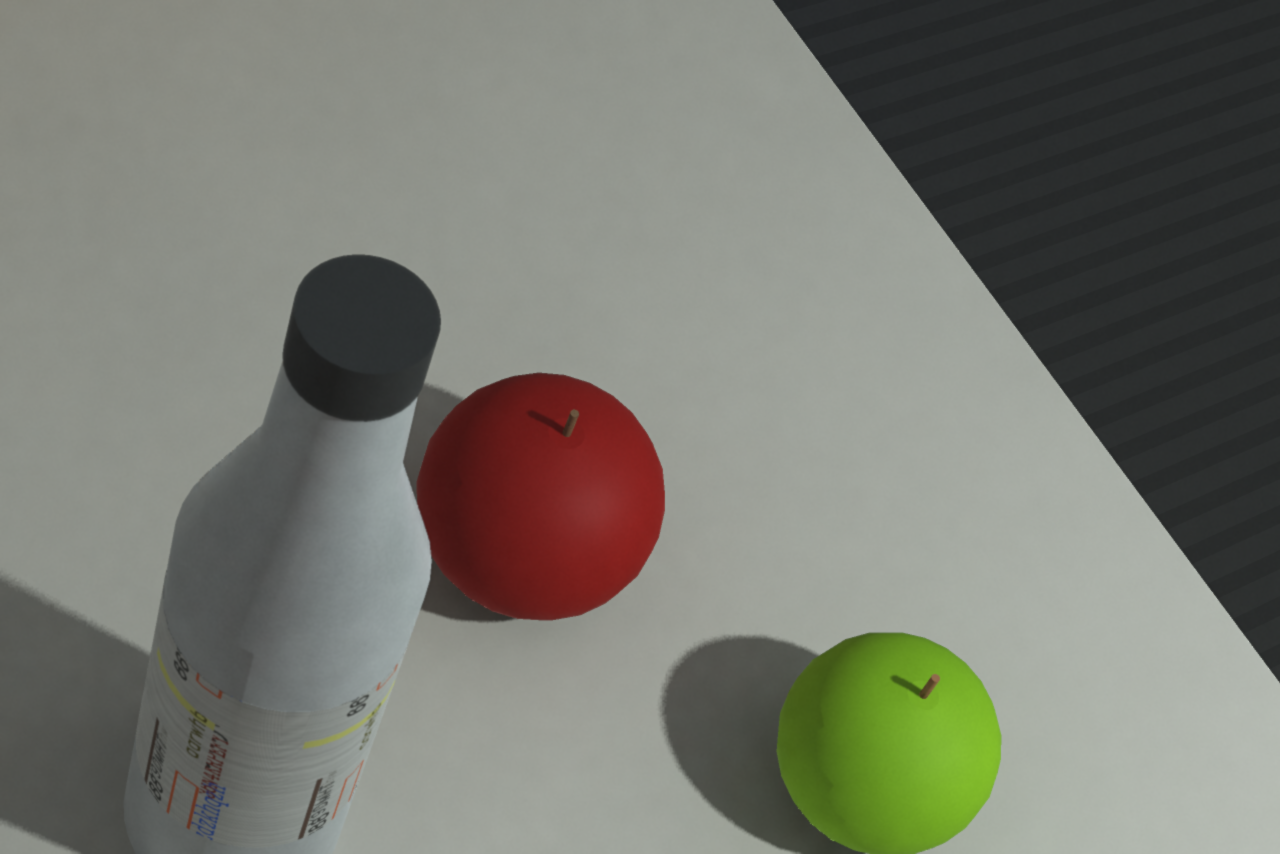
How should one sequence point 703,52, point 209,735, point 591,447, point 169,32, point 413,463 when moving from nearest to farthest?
point 209,735 → point 591,447 → point 413,463 → point 169,32 → point 703,52

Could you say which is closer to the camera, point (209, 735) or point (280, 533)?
point (280, 533)

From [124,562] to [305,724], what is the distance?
0.156 metres

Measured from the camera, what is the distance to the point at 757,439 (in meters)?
0.801

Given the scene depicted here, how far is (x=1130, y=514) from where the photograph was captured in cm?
82.3

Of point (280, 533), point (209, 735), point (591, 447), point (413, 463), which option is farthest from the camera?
point (413, 463)

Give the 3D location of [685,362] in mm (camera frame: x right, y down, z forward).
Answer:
(15, -21, 812)

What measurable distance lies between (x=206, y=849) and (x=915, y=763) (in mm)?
193

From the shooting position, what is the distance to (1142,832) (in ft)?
2.473

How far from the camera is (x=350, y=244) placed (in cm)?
80.5

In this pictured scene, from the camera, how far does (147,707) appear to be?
619mm

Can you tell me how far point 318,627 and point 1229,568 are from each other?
141.8 centimetres

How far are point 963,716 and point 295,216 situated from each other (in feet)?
0.905

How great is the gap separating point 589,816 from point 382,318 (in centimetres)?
25.1

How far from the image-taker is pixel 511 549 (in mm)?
694

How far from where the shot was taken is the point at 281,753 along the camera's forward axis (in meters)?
0.593

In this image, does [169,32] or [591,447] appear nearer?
[591,447]

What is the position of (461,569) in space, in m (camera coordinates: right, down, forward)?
(-0.051, 0.041, 0.706)

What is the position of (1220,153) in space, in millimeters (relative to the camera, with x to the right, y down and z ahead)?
(498, -235, 2126)

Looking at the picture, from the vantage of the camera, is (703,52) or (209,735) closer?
(209,735)

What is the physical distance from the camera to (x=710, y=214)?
0.851m

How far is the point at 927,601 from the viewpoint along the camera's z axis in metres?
0.782

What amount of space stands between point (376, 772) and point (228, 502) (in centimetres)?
17.5
